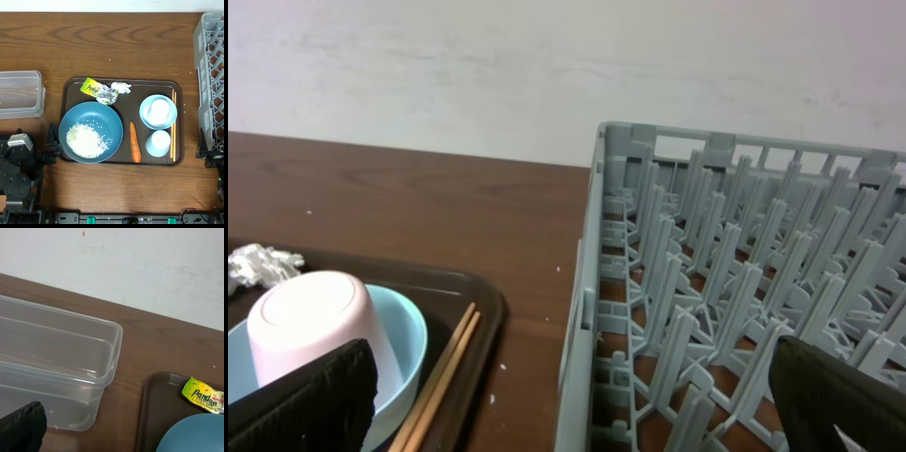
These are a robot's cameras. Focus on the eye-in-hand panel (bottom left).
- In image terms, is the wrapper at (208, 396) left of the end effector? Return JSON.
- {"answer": false}
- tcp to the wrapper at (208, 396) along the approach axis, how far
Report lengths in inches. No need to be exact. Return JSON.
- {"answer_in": 7}
